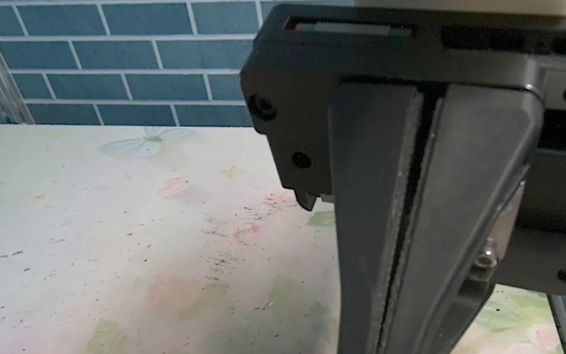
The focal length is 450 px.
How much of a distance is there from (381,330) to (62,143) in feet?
2.18

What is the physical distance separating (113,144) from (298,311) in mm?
402

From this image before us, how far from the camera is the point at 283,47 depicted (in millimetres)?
122

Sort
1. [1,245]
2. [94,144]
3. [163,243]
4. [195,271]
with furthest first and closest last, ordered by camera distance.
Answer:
[94,144], [1,245], [163,243], [195,271]

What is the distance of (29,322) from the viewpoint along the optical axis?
375 millimetres

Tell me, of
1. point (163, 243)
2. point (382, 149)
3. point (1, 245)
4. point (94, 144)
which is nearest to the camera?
point (382, 149)

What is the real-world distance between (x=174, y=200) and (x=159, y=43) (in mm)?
273

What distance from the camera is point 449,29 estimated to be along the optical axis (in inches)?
4.48

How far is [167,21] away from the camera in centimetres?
69.0

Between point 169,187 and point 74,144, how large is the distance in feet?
0.65

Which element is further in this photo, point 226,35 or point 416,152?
point 226,35

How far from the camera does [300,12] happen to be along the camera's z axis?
0.13 m

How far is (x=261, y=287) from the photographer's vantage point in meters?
0.37

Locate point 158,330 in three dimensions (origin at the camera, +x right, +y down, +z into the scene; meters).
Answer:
(-0.096, 0.111, 0.346)

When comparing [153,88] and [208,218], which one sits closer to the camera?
[208,218]

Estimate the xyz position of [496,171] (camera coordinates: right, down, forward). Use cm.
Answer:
(4.3, -0.1, 8.9)

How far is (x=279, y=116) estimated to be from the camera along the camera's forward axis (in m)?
0.13

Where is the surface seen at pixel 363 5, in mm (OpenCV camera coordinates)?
(21, -38, 126)

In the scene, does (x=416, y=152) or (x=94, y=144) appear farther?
(x=94, y=144)

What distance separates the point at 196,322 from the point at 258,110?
0.836 ft

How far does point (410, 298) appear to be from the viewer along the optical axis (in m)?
0.09

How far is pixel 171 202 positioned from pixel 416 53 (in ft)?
1.42

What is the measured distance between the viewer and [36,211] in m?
0.53
